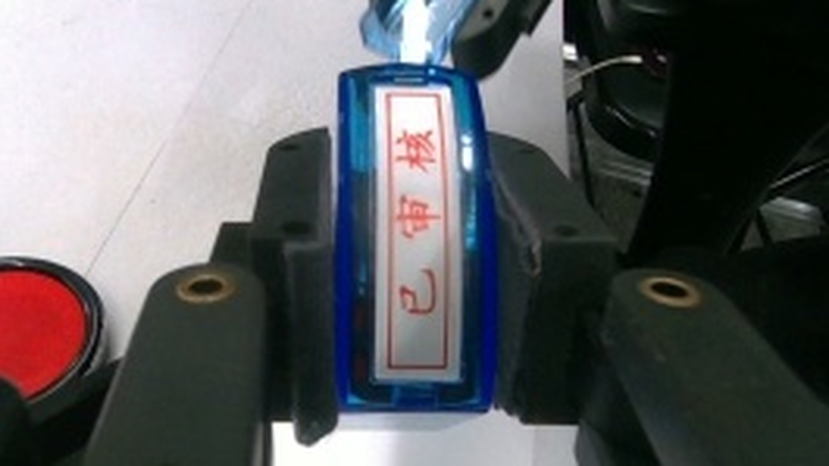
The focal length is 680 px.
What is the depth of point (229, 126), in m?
0.34
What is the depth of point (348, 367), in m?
0.09
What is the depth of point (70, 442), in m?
0.07
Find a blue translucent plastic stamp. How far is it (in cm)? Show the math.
Pixel: (414, 217)
Endpoints: (416, 67), (416, 411)
Apparent size = 411 − 67 = 344 px
Physical size ≈ 4.3 cm
Depth = focal length × physical size ÷ apparent size = 680 × 4.3 ÷ 344 = 8.5 cm
